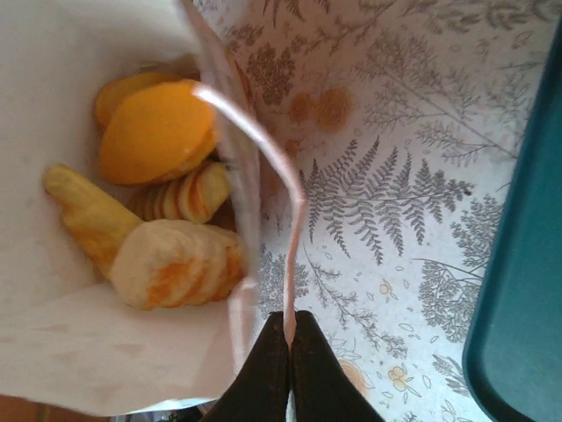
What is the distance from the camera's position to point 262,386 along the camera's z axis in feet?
0.197

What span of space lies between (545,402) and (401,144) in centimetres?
18.2

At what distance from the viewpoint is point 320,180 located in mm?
314

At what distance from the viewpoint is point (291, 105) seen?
0.343 meters

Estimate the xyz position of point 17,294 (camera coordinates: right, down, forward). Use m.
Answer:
(-0.148, 0.045, 0.189)

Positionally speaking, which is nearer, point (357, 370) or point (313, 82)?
point (357, 370)

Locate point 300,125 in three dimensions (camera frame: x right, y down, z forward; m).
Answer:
(0.018, -0.086, 0.333)

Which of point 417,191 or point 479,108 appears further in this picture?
point 417,191

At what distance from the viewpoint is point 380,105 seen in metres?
0.273

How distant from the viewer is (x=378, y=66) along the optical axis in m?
0.275

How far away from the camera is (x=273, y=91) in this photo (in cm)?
36.1

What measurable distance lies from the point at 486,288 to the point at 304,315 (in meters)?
0.169

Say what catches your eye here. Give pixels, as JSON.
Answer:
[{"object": "fake bread", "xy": [158, 132]}]

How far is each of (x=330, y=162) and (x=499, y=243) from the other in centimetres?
14.9

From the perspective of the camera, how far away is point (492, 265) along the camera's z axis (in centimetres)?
20.7

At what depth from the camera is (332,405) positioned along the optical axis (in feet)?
0.178

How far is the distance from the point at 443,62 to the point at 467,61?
0.052ft

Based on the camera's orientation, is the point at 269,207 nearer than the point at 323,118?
No
